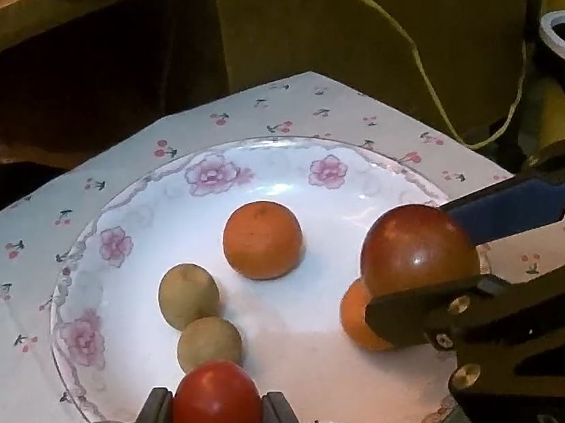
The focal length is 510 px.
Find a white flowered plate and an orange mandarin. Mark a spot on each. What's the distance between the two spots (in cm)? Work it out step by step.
White flowered plate: pixel (302, 357), depth ≈ 20.1 cm
Orange mandarin: pixel (262, 241), depth ≈ 21.2 cm
Offset across the image ≈ 5.0 cm
Depth offset = 21.2 − 20.1 = 1.1 cm
Total distance = √(offset across the image² + depth offset²) = √(5.0² + 1.1²) = 5.1 cm
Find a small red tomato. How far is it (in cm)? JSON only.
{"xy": [217, 404], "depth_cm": 14.5}
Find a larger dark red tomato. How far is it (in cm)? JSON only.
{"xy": [418, 248], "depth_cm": 14.7}
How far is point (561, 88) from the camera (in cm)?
43.2
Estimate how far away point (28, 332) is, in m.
0.239
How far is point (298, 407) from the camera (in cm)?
18.5
